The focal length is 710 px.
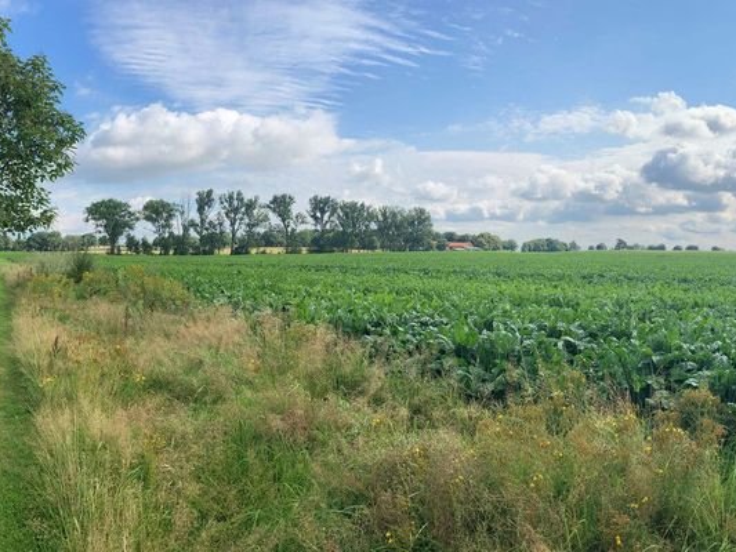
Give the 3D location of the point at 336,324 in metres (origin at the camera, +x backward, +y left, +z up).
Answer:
(-11.14, 0.57, -0.75)

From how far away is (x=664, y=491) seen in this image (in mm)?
4649

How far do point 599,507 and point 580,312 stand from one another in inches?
309

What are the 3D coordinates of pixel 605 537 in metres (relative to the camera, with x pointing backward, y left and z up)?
(-4.22, -1.18, -1.39)

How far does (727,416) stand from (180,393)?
4757mm

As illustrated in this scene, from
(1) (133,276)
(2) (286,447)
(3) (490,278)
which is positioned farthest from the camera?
(3) (490,278)

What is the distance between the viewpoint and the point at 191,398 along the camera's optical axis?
7.12m

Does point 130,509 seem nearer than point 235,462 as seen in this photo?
Yes

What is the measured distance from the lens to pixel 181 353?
8487 mm

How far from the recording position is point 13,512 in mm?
4506

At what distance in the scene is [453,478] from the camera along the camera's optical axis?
14.4 feet

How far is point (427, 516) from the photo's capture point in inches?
170

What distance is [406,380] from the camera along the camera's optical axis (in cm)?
766

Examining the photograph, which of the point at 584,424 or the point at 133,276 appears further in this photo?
the point at 133,276

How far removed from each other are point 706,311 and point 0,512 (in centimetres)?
1266

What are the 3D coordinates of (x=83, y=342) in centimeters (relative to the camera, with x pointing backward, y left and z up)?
(-873, 373, -89)

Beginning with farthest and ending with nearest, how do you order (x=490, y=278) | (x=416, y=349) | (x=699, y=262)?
1. (x=699, y=262)
2. (x=490, y=278)
3. (x=416, y=349)

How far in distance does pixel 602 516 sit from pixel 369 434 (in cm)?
182

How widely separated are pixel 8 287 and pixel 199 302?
36.0ft

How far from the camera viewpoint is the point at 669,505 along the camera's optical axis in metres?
4.60

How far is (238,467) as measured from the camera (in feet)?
17.0

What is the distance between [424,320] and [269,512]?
6275 millimetres

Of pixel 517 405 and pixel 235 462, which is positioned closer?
pixel 235 462
